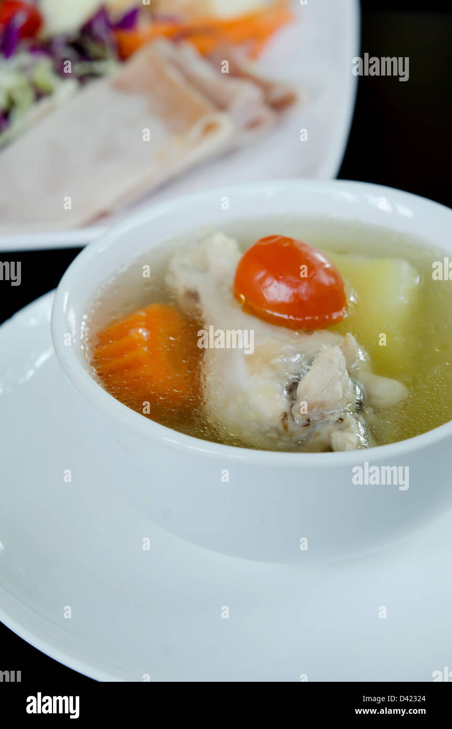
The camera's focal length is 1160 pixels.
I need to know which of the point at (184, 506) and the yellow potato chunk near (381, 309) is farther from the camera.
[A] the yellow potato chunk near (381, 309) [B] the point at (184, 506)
[A] the yellow potato chunk near (381, 309)
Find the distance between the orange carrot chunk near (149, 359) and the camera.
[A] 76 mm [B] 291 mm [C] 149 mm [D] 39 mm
[B] 291 mm
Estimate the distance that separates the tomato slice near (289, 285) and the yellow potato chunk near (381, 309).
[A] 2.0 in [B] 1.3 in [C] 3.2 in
[B] 1.3 in
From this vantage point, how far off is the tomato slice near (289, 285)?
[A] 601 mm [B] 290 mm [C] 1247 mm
[B] 290 mm
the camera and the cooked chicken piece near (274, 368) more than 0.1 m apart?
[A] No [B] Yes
[B] Yes
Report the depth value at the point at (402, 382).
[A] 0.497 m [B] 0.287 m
[B] 0.287 m
